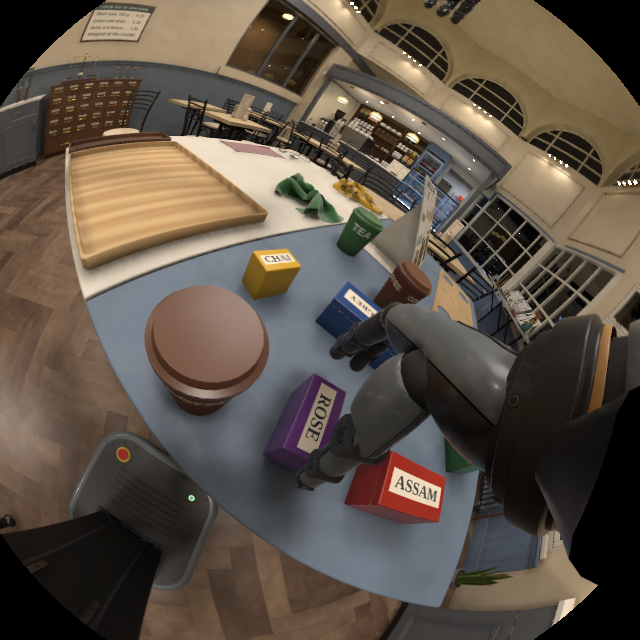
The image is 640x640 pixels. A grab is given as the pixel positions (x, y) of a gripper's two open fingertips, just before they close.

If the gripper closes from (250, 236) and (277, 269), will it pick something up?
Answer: No

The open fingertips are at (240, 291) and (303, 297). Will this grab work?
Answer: No

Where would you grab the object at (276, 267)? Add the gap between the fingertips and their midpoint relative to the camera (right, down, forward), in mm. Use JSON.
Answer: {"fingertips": [[239, 270], [297, 279]], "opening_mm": 88, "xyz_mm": [-69, -62, 309]}

